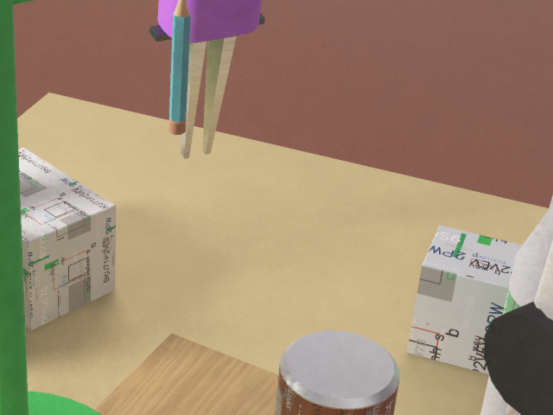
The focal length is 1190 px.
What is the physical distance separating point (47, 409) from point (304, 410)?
20.4 cm

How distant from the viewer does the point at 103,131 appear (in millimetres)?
1191

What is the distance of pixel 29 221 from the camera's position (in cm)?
89.1

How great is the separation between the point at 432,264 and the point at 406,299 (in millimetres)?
107

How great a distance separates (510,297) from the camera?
0.801 meters

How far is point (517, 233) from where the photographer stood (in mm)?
1088

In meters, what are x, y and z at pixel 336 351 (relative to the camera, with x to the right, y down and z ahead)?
(0.037, 0.089, 0.740)

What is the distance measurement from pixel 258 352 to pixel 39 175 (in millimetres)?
227

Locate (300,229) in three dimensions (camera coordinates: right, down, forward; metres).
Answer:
(0.021, 0.020, 1.064)

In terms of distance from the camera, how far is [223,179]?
112.9cm

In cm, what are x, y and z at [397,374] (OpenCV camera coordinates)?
(7.4, 10.2, 72.9)

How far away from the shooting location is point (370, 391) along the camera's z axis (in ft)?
2.328

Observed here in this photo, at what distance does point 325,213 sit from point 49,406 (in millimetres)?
365

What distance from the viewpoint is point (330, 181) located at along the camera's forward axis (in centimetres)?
114.1

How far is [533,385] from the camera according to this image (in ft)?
2.194

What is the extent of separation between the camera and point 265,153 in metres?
1.179
